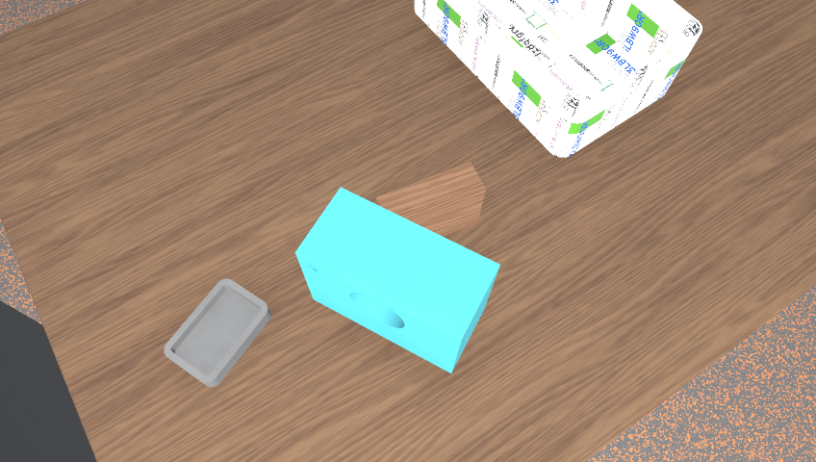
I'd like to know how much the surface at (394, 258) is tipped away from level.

0°

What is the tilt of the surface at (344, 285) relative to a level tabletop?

90°

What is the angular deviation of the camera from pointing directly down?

27°

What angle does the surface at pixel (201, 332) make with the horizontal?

0°

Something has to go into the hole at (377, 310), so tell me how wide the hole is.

2 inches

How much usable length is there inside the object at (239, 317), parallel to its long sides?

3 inches

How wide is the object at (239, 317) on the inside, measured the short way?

2 inches

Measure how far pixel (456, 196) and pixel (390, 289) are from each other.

5 inches

